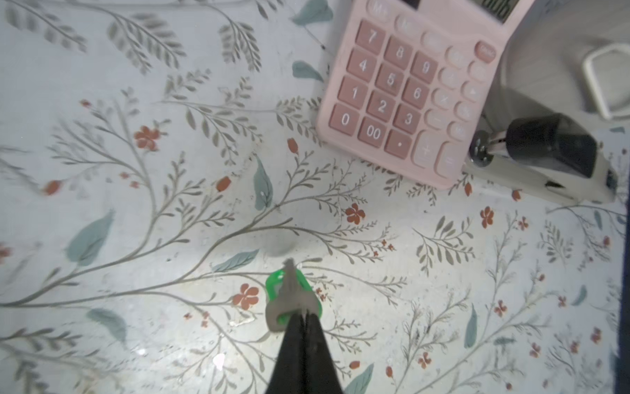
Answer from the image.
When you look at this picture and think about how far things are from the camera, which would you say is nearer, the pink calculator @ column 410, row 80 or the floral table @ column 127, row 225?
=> The floral table.
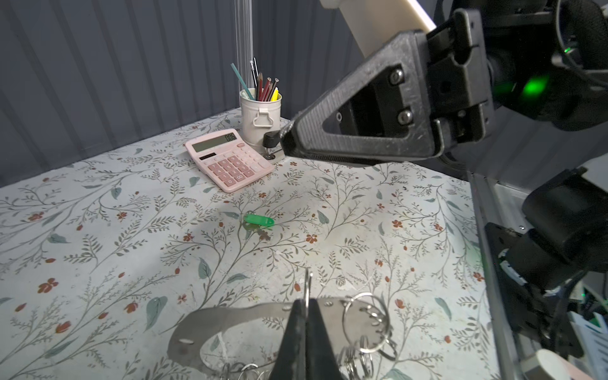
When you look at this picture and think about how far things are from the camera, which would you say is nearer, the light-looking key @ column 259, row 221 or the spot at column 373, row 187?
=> The light-looking key @ column 259, row 221.
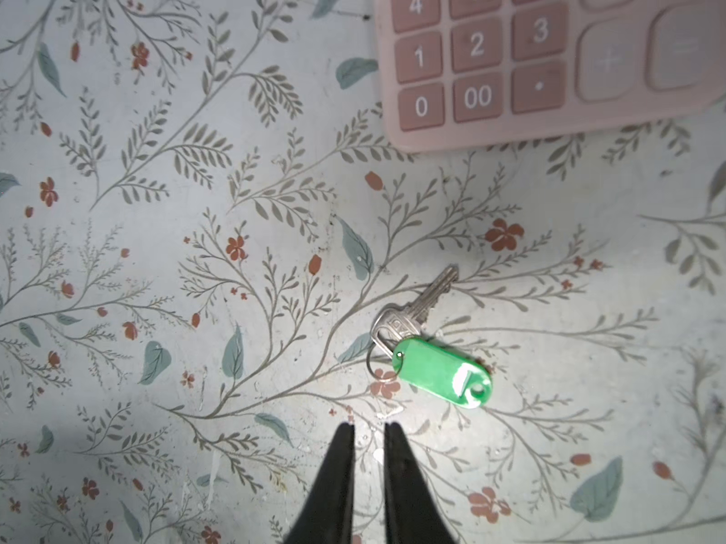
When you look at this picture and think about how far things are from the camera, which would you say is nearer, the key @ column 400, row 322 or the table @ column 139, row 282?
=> The key.
